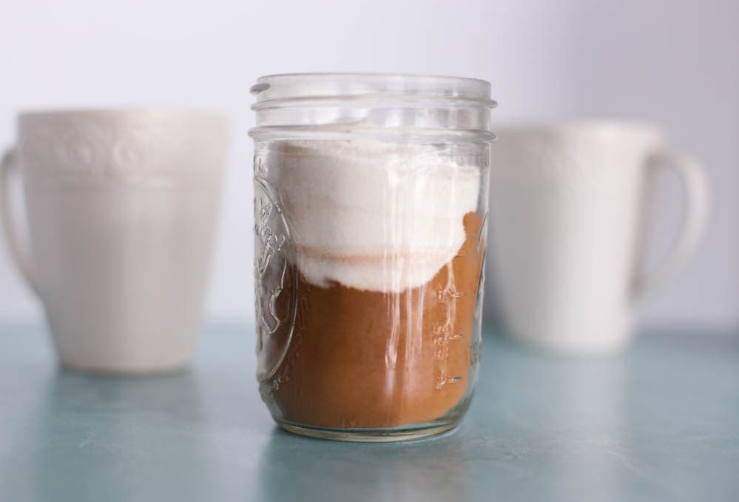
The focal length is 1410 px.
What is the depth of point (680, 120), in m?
0.765
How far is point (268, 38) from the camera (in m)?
0.733
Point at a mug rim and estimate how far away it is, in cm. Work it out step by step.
Location: (118, 112)
Opposite edges: (18, 112), (222, 112)
Apparent span = 222 − 18 = 204 px
Physical span ≈ 8.4 cm
Depth = focal length × physical span / apparent span = 1410 × 8.4 / 204 = 58.1 cm
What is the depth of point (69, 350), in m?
0.604
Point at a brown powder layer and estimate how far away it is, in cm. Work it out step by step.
Location: (379, 348)
Opposite edges: (271, 403), (475, 299)
Apparent span = √((475 − 271)² + (403 − 299)²) = 229 px
Physical span ≈ 7.8 cm
Depth = focal length × physical span / apparent span = 1410 × 7.8 / 229 = 48.0 cm
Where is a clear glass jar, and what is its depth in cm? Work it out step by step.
Location: (370, 252)
Opposite edges: (365, 438), (373, 77)
Apparent span = √((373 − 365)² + (438 − 77)²) = 361 px
Physical span ≈ 12.2 cm
Depth = focal length × physical span / apparent span = 1410 × 12.2 / 361 = 47.7 cm
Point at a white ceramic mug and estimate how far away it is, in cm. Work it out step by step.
Location: (580, 230)
Opposite edges: (540, 346), (615, 121)
Apparent span = √((615 − 540)² + (346 − 121)²) = 237 px
Physical span ≈ 11.5 cm
Depth = focal length × physical span / apparent span = 1410 × 11.5 / 237 = 68.4 cm
